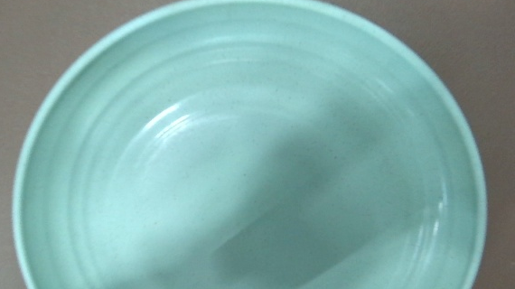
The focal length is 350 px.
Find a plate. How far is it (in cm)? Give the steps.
Location: (117, 108)
Endpoints: (18, 164), (486, 203)
Size in the image = sqrt((486 - 18)^2 + (203 - 164)^2) = 470 px
Real size: about 18.7 cm
Distance = focal length * real size / size in the image = 350 * 18.7 / 470 = 13.9 cm
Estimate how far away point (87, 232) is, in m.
0.165
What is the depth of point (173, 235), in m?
0.170
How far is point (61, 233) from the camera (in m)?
0.160
